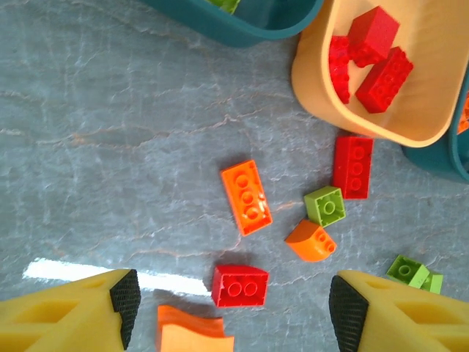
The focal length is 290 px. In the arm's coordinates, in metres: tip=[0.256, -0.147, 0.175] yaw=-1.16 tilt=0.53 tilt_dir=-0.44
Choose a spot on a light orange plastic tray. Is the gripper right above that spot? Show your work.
Light orange plastic tray: pixel (434, 29)
Where the gripper would land: (157, 199)
Gap right in the picture ≈ 0.292 m
Gap up in the picture ≈ 0.163 m
Picture right, in the arm's axes = (cos(yaw), sin(yaw)) = (cos(-1.16), sin(-1.16)) = (0.399, -0.917)
Picture up, in the arm's axes = (-sin(yaw), cos(yaw)) = (0.917, 0.399)
Move = gap right * picture right + gap up * picture up = 0.292 * (0.399, -0.917) + 0.163 * (0.917, 0.399) = (0.266, -0.203) m
Goal = tip + move = (0.256, -0.147) + (0.266, -0.203) = (0.522, -0.350) m
Distance to move = sqrt(0.266^2 + (-0.203)^2) = 0.335 m
Lined up (within 0.02 m)? 0.335 >= 0.02, so no
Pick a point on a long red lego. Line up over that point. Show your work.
Long red lego: pixel (354, 150)
Where the gripper would land: (157, 199)
Gap right in the picture ≈ 0.194 m
Gap up in the picture ≈ 0.037 m
Picture right, in the arm's axes = (cos(yaw), sin(yaw)) = (cos(-1.16), sin(-1.16)) = (0.399, -0.917)
Picture up, in the arm's axes = (-sin(yaw), cos(yaw)) = (0.917, 0.399)
Move = gap right * picture right + gap up * picture up = 0.194 * (0.399, -0.917) + 0.037 * (0.917, 0.399) = (0.111, -0.163) m
Goal = tip + move = (0.256, -0.147) + (0.111, -0.163) = (0.367, -0.310) m
Distance to move = sqrt(0.111^2 + (-0.163)^2) = 0.197 m
Lined up before moving (within 0.02 m)? 0.197 >= 0.02, so no
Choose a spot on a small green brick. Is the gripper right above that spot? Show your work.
Small green brick: pixel (325, 203)
Where the gripper would land: (157, 199)
Gap right in the picture ≈ 0.159 m
Gap up in the picture ≈ -0.015 m
Picture right, in the arm's axes = (cos(yaw), sin(yaw)) = (cos(-1.16), sin(-1.16)) = (0.399, -0.917)
Picture up, in the arm's axes = (-sin(yaw), cos(yaw)) = (0.917, 0.399)
Move = gap right * picture right + gap up * picture up = 0.159 * (0.399, -0.917) + (-0.015) * (0.917, 0.399) = (0.050, -0.152) m
Goal = tip + move = (0.256, -0.147) + (0.050, -0.152) = (0.306, -0.299) m
Distance to move = sqrt(0.050^2 + (-0.152)^2) = 0.160 m
Lined up (within 0.02 m)? 0.160 >= 0.02, so no
